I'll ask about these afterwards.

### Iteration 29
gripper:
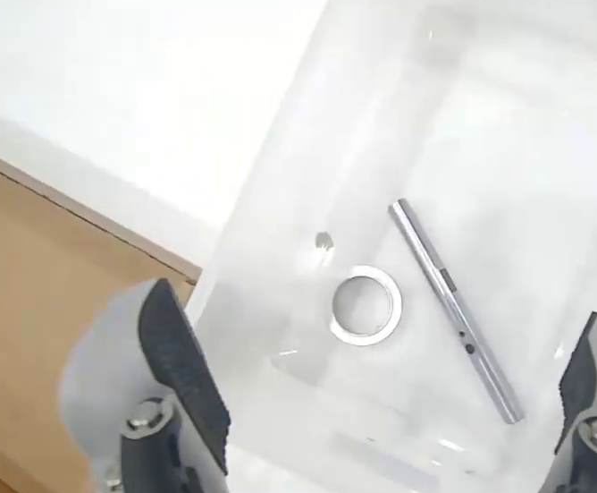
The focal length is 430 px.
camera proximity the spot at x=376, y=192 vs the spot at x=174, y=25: The spot at x=376, y=192.

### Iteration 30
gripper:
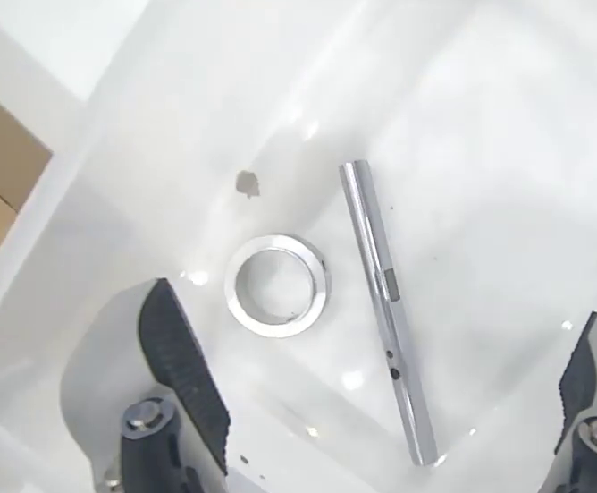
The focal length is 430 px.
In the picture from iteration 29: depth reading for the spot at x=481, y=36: 28 centimeters.

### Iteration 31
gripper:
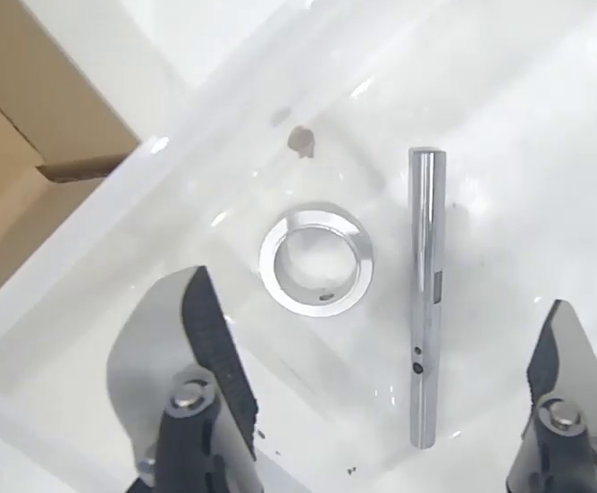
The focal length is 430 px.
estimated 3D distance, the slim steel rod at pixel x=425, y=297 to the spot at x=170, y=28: 15 centimeters.

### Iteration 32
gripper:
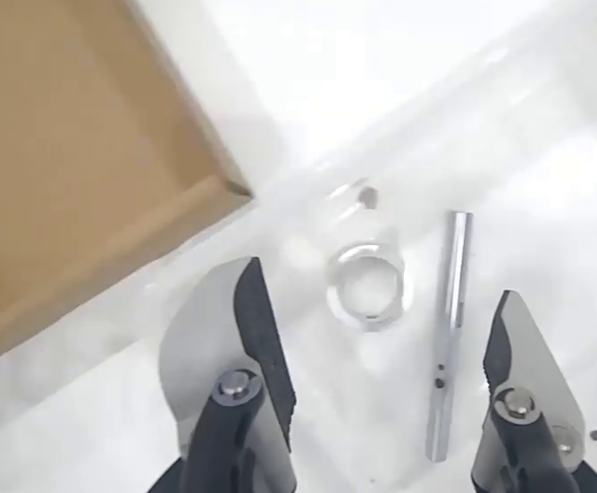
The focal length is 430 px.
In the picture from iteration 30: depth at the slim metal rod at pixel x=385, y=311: 20 centimeters.
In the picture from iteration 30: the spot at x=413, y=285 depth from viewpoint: 20 centimeters.
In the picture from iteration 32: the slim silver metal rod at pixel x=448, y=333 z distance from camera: 24 centimeters.
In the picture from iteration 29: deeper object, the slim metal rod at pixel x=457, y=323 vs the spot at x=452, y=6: The spot at x=452, y=6.
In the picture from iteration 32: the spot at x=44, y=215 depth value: 25 centimeters.
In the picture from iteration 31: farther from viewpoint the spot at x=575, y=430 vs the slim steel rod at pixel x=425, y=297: The slim steel rod at pixel x=425, y=297.
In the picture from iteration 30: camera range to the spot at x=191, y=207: 22 centimeters.
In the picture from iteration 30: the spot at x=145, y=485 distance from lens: 7 centimeters.
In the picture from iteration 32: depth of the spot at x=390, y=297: 25 centimeters.
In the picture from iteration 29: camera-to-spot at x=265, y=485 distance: 26 centimeters.
